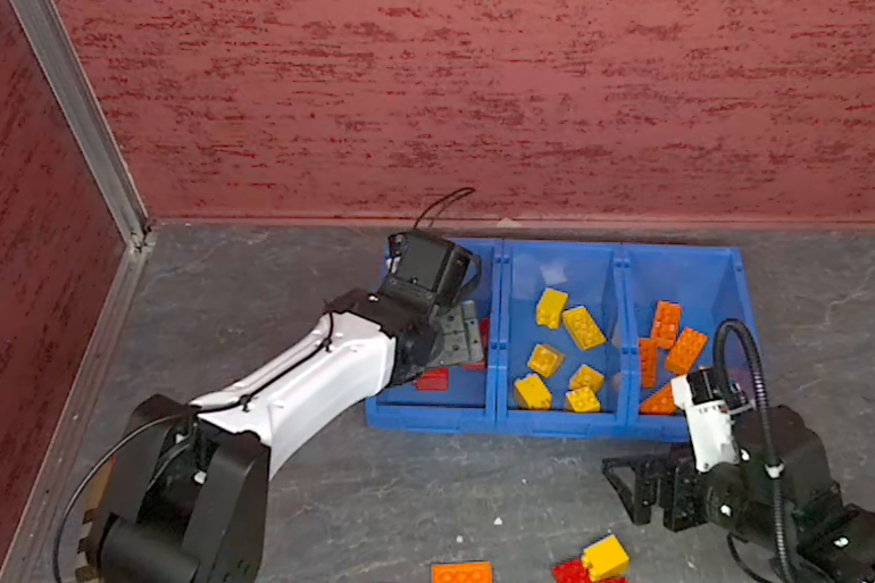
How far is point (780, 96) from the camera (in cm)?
108.5
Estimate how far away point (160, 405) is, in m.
0.525
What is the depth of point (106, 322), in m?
1.194
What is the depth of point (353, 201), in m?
1.242
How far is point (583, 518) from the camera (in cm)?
95.2
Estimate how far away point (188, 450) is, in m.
0.545
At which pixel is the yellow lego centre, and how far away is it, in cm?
(606, 558), 89.1 cm
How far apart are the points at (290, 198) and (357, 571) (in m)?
0.586
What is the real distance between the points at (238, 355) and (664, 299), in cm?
58.0
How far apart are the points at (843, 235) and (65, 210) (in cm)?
110.0
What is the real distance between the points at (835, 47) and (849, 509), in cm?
62.3
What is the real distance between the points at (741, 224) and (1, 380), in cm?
102.8
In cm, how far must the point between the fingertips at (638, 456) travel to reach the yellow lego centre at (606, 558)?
12.6
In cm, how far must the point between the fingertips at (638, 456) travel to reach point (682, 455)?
9.5
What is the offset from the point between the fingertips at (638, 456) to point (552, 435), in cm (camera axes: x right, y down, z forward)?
-7.8, 0.2, 14.8
